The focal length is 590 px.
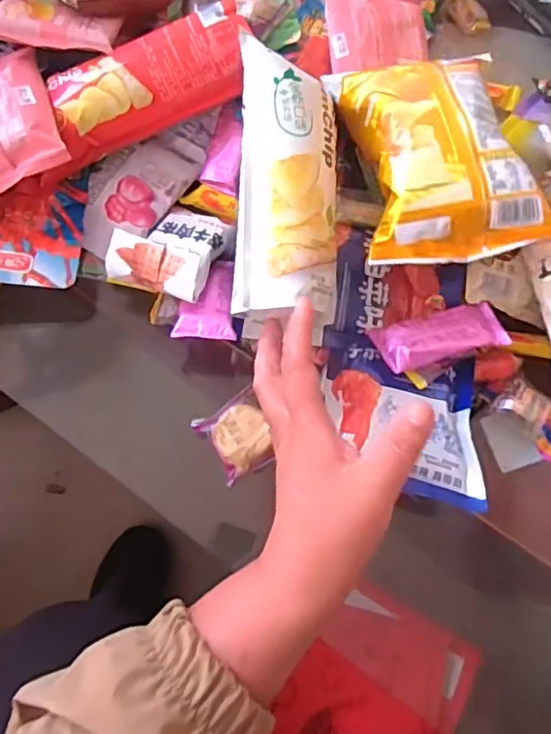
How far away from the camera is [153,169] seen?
49.3cm

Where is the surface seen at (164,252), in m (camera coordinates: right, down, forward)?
(-0.080, -0.086, 0.420)

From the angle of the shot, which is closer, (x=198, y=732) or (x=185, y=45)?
(x=198, y=732)

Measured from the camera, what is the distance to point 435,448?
0.422 metres

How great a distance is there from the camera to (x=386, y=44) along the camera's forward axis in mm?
484

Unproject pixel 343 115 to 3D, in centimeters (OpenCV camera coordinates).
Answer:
(5.5, -20.6, 45.9)

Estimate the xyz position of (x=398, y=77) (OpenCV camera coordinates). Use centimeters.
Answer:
(9.4, -22.2, 42.6)

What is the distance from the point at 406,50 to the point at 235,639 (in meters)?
0.467

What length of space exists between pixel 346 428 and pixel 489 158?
0.694ft

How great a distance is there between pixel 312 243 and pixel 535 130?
30.2 centimetres

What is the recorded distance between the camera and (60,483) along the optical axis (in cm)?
92.8

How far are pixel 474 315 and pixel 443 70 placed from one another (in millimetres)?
188

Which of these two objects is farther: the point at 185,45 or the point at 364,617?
the point at 364,617

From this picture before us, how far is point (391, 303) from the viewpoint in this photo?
46.5 cm

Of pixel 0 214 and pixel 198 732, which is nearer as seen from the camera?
pixel 198 732

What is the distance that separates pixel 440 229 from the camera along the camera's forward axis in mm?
404

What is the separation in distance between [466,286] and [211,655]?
1.009ft

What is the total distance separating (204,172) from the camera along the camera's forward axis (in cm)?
49.1

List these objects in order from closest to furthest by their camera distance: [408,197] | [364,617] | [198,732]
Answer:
1. [198,732]
2. [408,197]
3. [364,617]

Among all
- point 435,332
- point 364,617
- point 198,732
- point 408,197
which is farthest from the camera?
point 364,617

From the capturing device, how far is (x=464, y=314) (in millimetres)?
453

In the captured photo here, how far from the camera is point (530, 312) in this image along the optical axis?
0.475 metres

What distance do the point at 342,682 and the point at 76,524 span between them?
0.437 m
